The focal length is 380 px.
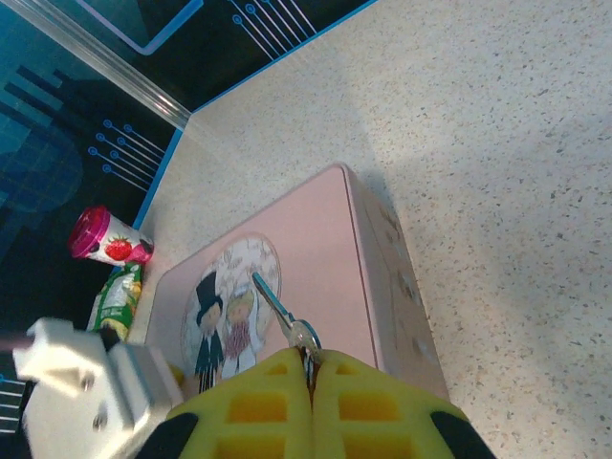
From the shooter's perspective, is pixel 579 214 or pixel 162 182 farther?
pixel 162 182

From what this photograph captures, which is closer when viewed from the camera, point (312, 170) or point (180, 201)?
point (312, 170)

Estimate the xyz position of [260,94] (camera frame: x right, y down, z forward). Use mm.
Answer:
(-83, -247, 663)

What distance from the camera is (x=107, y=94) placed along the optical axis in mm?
816

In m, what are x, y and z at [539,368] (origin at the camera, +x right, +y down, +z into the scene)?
(0.134, 0.078, 0.214)

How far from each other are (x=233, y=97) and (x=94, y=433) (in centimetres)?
69.1

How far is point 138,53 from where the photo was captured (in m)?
0.80

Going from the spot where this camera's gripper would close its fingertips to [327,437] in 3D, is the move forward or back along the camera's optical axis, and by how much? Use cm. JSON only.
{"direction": "back", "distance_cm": 3.6}

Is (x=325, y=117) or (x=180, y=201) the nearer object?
(x=325, y=117)

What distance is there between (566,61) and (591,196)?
0.13 metres

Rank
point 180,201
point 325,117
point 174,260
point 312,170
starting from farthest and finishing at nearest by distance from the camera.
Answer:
point 180,201
point 174,260
point 325,117
point 312,170

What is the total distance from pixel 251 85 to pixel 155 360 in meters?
0.63

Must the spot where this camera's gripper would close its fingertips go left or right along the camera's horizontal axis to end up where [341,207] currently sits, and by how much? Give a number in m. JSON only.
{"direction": "right", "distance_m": 0.022}

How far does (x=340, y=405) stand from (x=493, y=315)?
0.21 m

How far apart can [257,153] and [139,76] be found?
47.9 centimetres

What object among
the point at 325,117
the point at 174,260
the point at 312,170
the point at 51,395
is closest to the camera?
the point at 51,395

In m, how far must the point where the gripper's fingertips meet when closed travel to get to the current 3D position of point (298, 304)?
0.15

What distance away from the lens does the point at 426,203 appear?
0.32m

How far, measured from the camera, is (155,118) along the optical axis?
2.939ft

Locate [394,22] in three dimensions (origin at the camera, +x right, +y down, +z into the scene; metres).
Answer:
(0.113, -0.275, 0.484)

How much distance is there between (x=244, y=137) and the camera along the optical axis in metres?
0.62

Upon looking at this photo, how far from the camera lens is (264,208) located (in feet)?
1.04

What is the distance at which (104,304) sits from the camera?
599 mm

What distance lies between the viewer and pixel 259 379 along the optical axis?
0.08 meters

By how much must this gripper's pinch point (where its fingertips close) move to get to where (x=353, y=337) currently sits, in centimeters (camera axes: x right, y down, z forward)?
(2.4, 2.2, 11.0)

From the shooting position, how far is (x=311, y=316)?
230 mm
